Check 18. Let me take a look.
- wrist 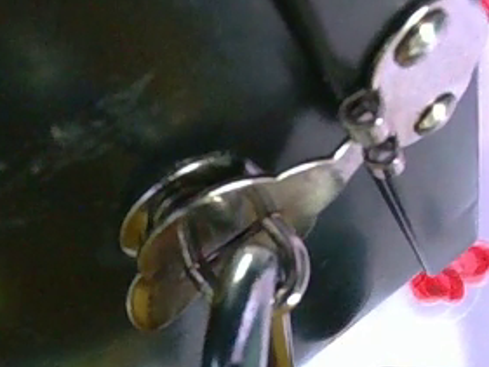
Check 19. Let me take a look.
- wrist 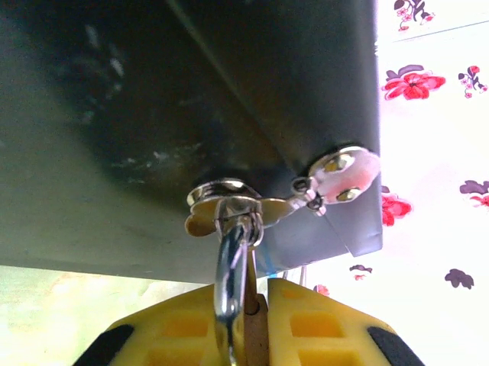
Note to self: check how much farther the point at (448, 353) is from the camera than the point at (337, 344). Depth difference is 0.455 metres.
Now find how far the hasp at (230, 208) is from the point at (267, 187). They're about 0.010 metres apart.
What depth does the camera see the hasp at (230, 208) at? The camera is 0.065 metres from the hasp at (230, 208).
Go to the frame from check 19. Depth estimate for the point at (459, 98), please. About 0.599 metres.
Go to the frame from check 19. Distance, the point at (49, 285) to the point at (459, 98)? It comes to 0.731 metres.
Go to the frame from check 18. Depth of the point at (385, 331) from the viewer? Close to 0.627 metres.
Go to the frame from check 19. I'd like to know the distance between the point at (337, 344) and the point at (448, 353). Just about 0.623 metres.
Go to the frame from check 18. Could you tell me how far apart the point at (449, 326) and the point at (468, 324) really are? About 0.017 metres apart.
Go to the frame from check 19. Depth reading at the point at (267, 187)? Maybe 0.069 metres.
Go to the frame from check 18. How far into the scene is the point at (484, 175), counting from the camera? 0.636 metres.
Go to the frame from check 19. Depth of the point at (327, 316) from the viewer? I'd estimate 0.069 metres.
